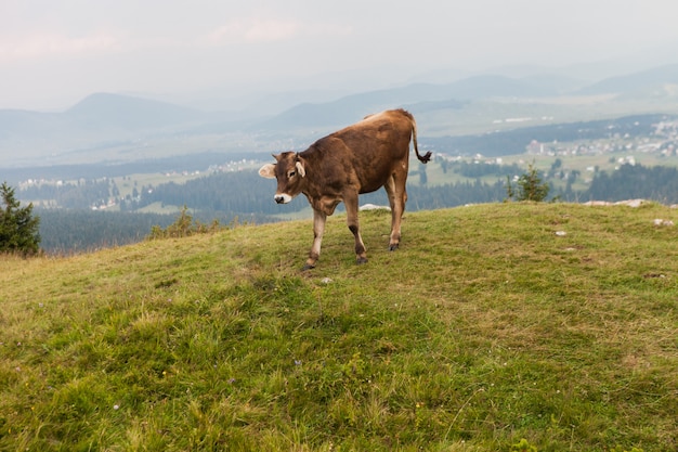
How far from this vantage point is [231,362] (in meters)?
5.52

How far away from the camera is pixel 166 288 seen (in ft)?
28.6

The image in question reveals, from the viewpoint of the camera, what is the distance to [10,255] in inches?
832

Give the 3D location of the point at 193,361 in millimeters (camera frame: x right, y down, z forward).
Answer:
(-1883, 1750, 5551)

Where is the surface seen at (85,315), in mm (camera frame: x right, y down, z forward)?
(-3965, 1403, 6703)

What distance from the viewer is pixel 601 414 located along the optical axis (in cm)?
442

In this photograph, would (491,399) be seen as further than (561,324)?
No

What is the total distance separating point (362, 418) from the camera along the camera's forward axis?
14.9ft

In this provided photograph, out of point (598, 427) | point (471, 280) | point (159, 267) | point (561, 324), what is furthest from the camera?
point (159, 267)

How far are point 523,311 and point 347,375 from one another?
3.02 m

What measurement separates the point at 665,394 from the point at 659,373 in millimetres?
345

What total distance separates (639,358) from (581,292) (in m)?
1.91

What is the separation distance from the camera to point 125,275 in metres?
10.6

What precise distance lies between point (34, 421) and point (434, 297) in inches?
218

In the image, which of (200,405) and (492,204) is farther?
(492,204)

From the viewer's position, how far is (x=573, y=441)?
4.11 m

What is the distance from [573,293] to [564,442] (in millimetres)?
3476

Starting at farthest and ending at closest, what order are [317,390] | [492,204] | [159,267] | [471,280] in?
1. [492,204]
2. [159,267]
3. [471,280]
4. [317,390]

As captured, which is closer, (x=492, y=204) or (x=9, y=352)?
(x=9, y=352)

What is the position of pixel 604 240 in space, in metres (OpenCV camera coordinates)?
(6.07, 0.32, 9.80)

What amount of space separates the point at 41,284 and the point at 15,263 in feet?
27.7

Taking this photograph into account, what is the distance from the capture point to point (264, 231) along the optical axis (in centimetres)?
1559

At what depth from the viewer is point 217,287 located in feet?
24.5
